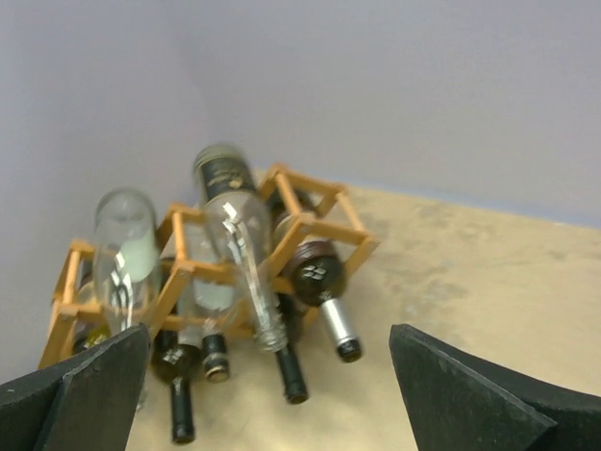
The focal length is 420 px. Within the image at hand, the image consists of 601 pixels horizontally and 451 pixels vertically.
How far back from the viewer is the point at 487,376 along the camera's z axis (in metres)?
0.091

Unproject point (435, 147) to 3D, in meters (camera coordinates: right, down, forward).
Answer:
(0.231, -0.134, 0.734)

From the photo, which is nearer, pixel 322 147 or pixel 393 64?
pixel 393 64

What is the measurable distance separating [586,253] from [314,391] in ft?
1.502

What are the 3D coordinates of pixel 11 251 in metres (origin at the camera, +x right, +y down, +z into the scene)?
(-0.486, 0.043, 0.666)

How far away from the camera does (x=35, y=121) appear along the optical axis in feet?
2.153

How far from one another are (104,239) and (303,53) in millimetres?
457

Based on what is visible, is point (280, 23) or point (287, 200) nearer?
point (287, 200)

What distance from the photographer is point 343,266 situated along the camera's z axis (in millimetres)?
534

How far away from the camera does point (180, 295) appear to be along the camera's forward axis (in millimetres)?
511

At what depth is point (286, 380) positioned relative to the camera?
0.518 metres

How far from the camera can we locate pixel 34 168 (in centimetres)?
67.0

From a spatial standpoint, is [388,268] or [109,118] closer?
[388,268]

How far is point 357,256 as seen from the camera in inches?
21.59

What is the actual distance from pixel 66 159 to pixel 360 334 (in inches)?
22.94

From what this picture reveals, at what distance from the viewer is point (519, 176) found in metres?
0.694

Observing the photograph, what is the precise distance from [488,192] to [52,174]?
0.761 m

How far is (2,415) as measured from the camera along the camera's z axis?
0.063 meters

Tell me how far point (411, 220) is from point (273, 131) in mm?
351

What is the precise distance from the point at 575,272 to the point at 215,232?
1.726 feet

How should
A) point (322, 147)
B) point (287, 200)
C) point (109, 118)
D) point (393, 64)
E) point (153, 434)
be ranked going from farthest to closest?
point (322, 147) → point (109, 118) → point (393, 64) → point (153, 434) → point (287, 200)

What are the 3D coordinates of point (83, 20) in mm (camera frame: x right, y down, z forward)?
(-370, -349, 684)

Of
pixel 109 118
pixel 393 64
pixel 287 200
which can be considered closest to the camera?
pixel 287 200
